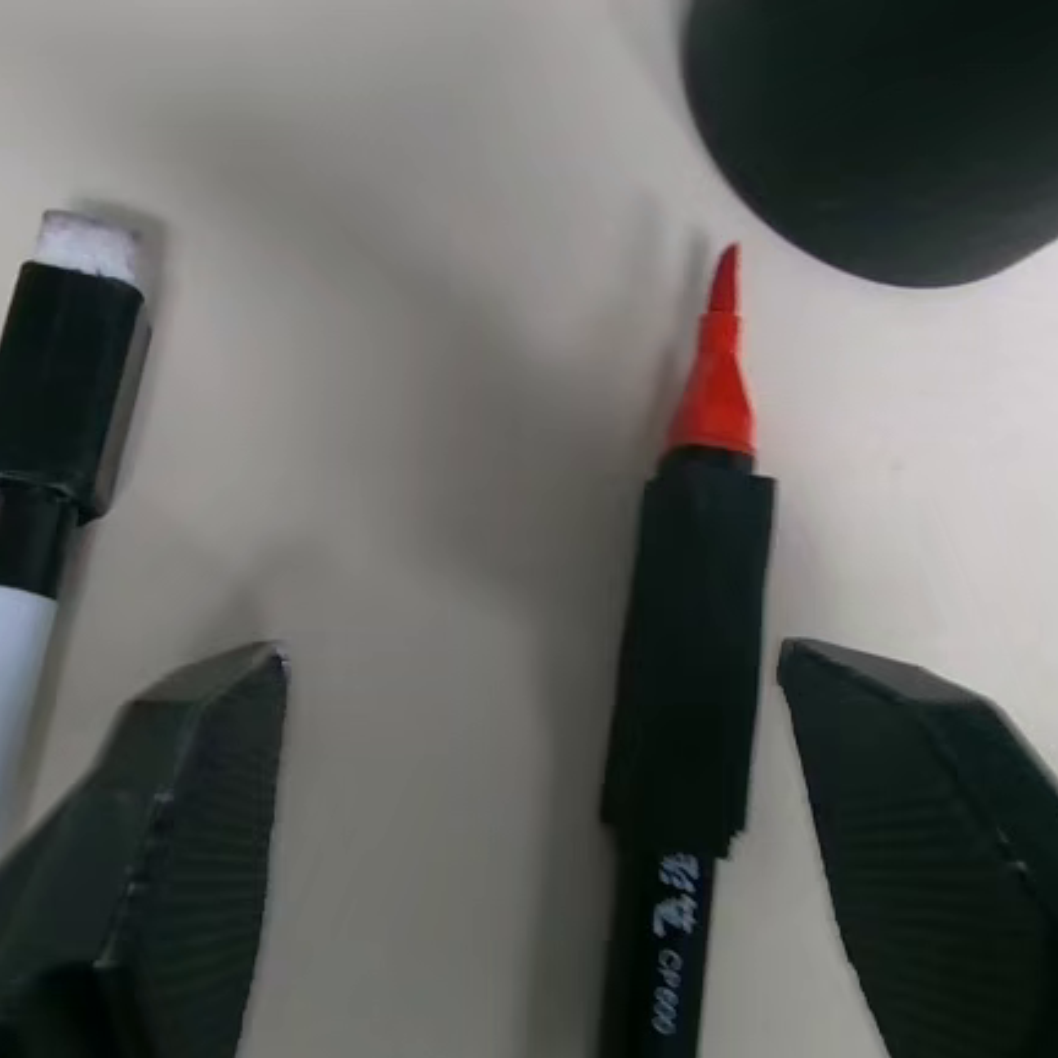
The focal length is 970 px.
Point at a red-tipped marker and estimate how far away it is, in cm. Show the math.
Pixel: (686, 640)
Edge pixels: (613, 704), (755, 720)
Apparent size = sqrt((755 - 613)^2 + (720 - 704)^2) = 143 px
Real size ≈ 1.6 cm
Depth = focal length * real size / apparent size = 970 * 1.6 / 143 = 10.9 cm
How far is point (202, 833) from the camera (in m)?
0.075
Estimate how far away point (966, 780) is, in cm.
7.0
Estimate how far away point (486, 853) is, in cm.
10.8
